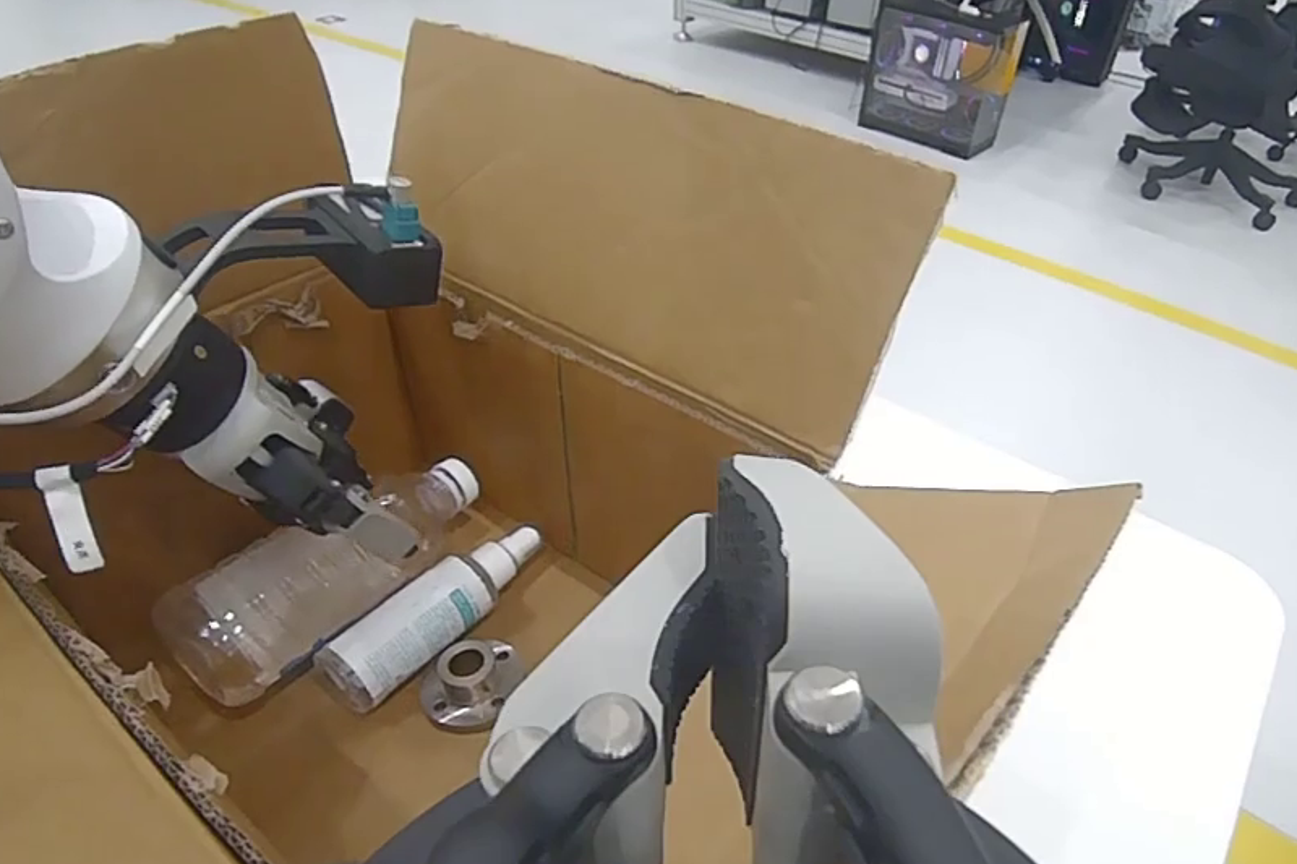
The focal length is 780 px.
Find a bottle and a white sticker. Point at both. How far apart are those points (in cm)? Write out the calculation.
Bottle: pixel (247, 624), depth: about 39.8 cm
White sticker: pixel (67, 506), depth: about 24.8 cm
Difference across the image: about 6.5 cm
Depth difference = 39.8 - 24.8 = 15.0 cm
Total distance = sqrt(difference across the image^2 + depth difference^2) = sqrt(6.5^2 + 15.0^2) = 16.3 cm
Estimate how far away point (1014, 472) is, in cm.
57.1
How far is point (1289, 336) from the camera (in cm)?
201.5
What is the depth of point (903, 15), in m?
2.632
